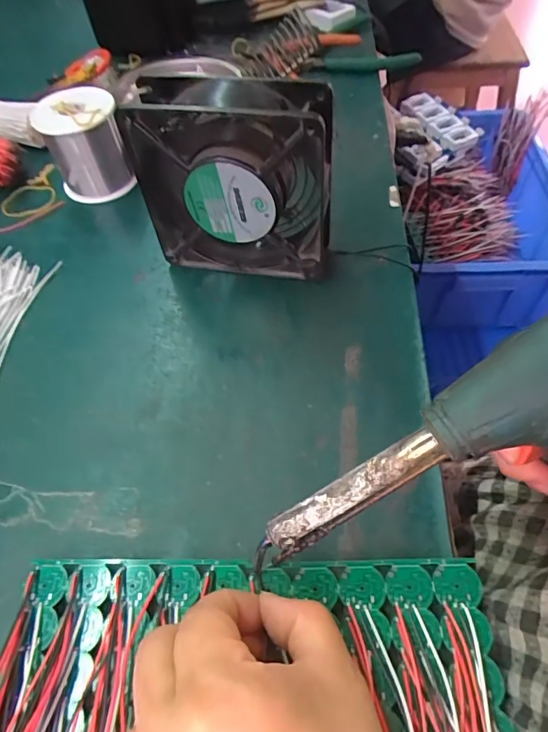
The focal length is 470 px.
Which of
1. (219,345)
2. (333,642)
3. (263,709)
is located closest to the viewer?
(263,709)

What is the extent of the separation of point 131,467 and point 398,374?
0.553 feet

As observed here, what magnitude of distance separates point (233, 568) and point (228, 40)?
624 millimetres

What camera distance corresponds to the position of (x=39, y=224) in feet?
1.296

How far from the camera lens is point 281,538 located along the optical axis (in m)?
0.200

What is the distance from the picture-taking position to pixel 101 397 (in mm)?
297

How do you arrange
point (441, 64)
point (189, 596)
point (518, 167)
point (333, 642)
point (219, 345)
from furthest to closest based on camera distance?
point (441, 64) → point (518, 167) → point (219, 345) → point (189, 596) → point (333, 642)

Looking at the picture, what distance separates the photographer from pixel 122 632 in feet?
0.694

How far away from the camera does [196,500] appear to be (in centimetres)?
25.4

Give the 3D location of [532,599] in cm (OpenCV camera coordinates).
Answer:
(11.5, 10.4, 20.9)

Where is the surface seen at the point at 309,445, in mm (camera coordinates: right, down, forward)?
(20, 45, 269)

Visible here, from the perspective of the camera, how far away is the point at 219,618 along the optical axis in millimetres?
166

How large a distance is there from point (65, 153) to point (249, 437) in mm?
288

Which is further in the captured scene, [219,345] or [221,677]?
[219,345]

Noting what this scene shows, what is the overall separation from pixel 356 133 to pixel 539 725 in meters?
0.444

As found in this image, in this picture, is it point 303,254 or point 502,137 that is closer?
point 303,254

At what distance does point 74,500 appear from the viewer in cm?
25.8

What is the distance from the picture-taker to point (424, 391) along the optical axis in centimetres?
28.2

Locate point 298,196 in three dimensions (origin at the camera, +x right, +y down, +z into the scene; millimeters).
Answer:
(17, -119, 330)

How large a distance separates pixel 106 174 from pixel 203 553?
323mm

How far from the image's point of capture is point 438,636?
205mm

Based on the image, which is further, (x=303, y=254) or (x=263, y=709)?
(x=303, y=254)

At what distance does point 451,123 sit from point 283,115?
0.879 meters
